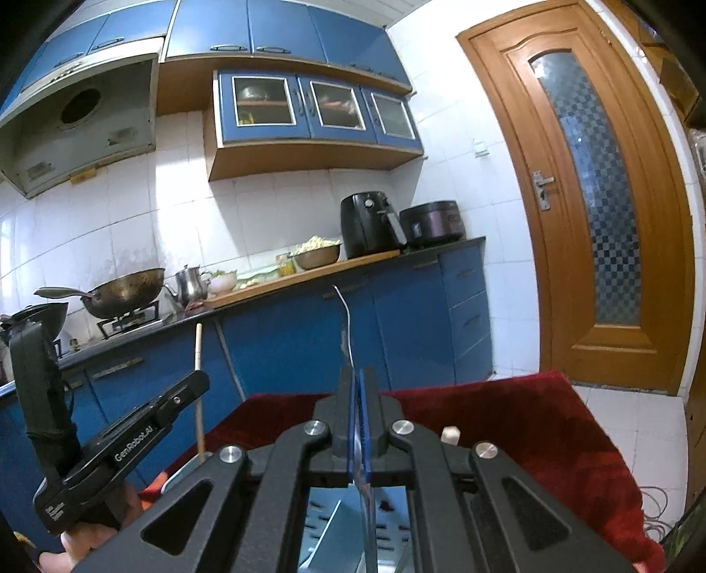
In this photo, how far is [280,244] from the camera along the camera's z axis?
118.8 centimetres

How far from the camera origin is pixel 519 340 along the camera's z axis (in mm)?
1235

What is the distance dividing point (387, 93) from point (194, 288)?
138.9cm

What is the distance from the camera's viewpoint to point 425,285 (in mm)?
1007

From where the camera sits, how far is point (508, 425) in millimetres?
260

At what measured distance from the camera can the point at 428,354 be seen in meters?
1.027

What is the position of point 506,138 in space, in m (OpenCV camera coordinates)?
(0.720, -0.791, 0.942)

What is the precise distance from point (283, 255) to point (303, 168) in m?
0.473

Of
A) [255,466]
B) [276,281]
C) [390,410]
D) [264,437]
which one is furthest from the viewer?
[276,281]

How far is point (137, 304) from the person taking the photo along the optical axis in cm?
61.9

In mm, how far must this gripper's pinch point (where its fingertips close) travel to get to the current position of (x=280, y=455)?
68

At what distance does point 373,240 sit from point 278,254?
436 millimetres

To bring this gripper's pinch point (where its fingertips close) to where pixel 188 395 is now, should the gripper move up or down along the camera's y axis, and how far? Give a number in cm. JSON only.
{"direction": "down", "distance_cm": 3.0}

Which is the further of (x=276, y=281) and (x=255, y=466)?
(x=276, y=281)

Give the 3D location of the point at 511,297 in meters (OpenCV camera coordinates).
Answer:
(0.803, -0.044, 1.216)

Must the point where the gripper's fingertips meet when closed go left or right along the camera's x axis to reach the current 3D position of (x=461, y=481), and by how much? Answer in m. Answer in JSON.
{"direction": "right", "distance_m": 0.031}

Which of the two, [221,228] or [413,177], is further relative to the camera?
[413,177]

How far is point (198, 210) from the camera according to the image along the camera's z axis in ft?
3.161

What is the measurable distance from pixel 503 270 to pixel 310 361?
3.449 ft

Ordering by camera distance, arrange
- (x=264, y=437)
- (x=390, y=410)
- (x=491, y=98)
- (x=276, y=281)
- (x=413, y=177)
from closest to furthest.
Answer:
(x=390, y=410)
(x=264, y=437)
(x=276, y=281)
(x=491, y=98)
(x=413, y=177)

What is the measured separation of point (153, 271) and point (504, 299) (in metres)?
1.503

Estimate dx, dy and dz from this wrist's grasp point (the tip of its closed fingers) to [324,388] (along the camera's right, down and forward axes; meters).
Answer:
(-0.086, 0.202, 0.628)

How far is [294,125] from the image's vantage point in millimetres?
874

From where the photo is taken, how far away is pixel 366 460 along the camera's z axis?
0.071 m

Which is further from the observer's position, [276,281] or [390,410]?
[276,281]

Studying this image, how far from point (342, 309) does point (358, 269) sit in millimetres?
132

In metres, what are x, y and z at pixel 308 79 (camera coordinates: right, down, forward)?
(-0.204, -1.024, 0.889)
